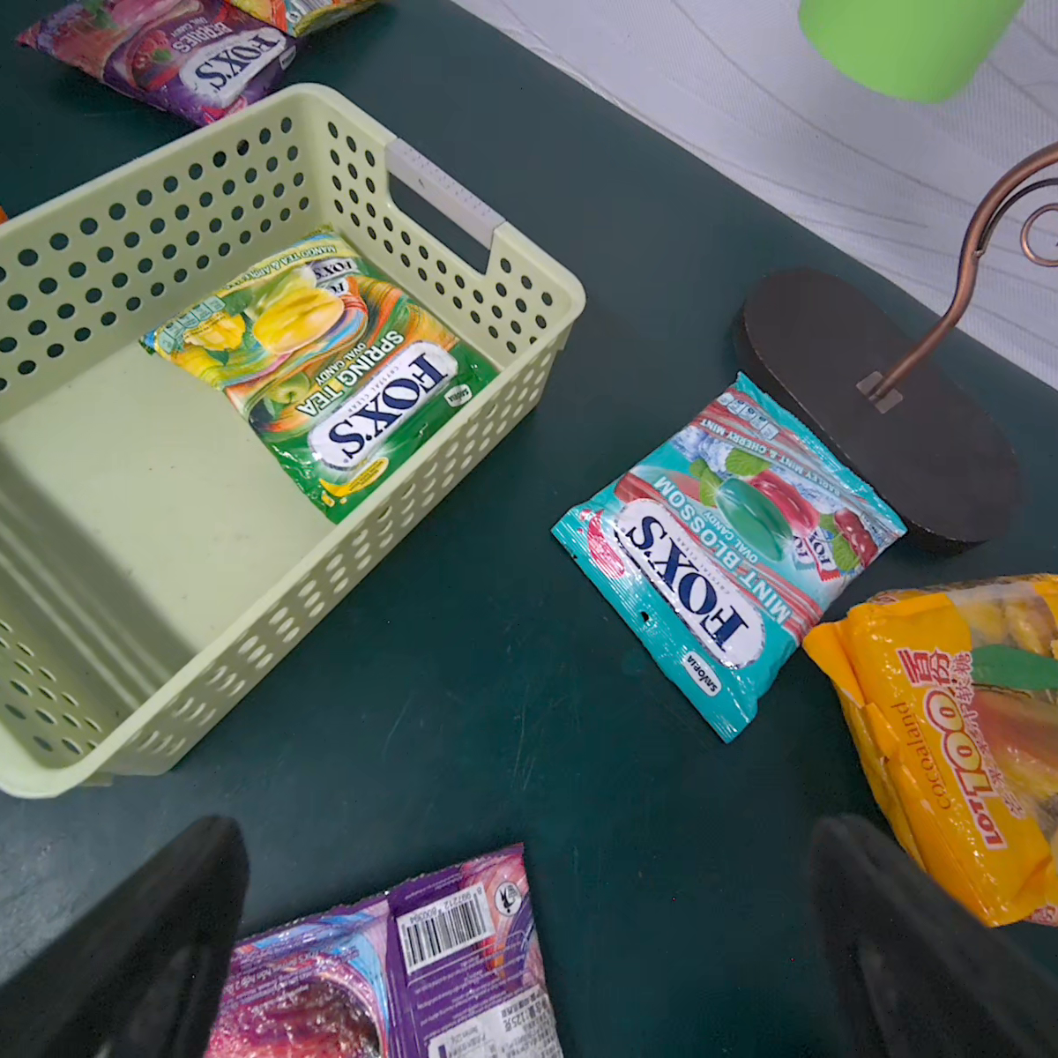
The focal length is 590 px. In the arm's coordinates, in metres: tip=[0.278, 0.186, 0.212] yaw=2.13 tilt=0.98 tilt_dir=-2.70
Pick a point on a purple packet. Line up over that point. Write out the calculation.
Purple packet: pixel (386, 970)
Where the gripper would land: (445, 861)
Offset right in the picture: about -0.021 m
Offset up in the picture: about -0.035 m
Picture right, in the arm's axes = (cos(yaw), sin(yaw)) = (cos(2.13), sin(2.13)) = (-0.531, 0.848)
Picture up, in the arm's axes = (-sin(yaw), cos(yaw)) = (-0.848, -0.531)
Move = offset right * picture right + offset up * picture up = -0.021 * (-0.531, 0.848) + (-0.035) * (-0.848, -0.531) = (0.041, 0.001) m
Target = tip + move = (0.278, 0.186) + (0.041, 0.001) = (0.319, 0.187) m
Distance to move = sqrt(0.041^2 + 0.001^2) = 0.041 m
Lined up before the move (within 0.02 m)? 0.041 >= 0.02, so no
